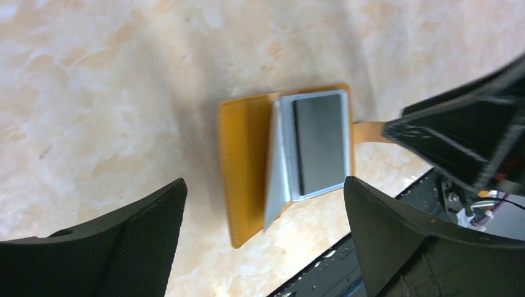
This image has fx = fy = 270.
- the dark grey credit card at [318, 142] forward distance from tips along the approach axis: 7.8 centimetres
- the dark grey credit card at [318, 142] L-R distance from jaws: 4.6 centimetres right
